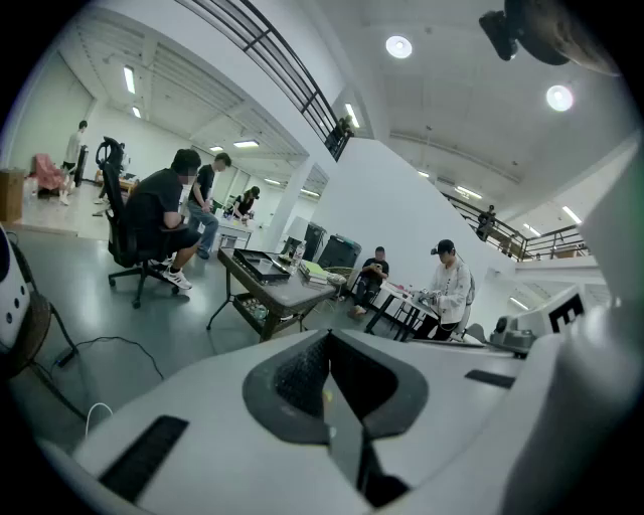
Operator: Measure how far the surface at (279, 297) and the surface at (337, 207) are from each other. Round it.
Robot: ~310 centimetres
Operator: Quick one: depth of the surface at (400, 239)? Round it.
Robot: ~278 centimetres
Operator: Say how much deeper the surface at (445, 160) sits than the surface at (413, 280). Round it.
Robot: ~148 centimetres
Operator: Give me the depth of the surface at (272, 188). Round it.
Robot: ~566 centimetres
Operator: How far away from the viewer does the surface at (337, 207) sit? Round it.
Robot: ~340 centimetres
